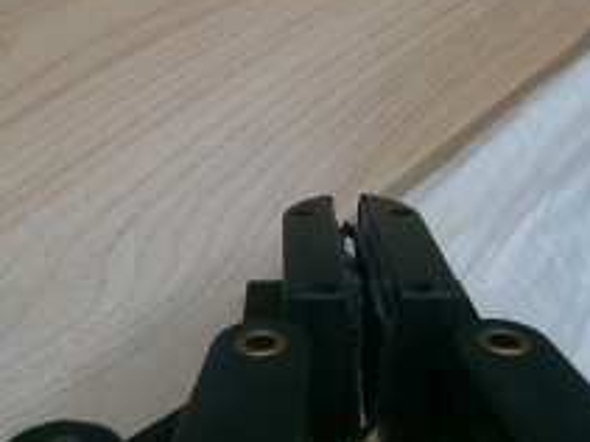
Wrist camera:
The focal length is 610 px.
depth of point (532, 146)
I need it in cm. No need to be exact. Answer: 18 cm
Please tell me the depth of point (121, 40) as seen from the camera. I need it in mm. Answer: 178 mm
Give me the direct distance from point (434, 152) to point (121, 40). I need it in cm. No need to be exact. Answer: 9 cm
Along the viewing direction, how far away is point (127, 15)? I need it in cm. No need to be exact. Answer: 18 cm
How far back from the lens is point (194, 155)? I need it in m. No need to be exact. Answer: 0.16 m
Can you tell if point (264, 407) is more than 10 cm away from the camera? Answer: No
